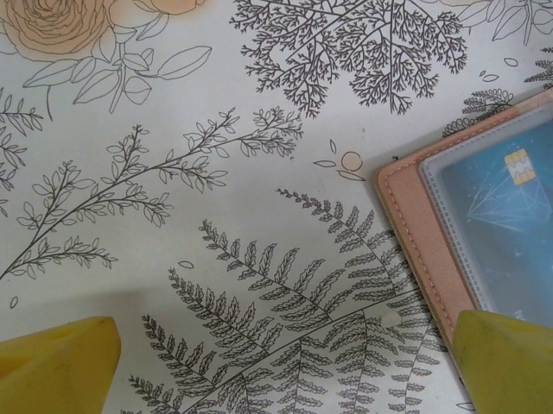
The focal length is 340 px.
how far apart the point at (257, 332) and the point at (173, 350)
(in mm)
30 mm.
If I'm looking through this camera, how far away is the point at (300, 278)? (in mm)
118 mm.
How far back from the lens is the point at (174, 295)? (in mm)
115 mm.
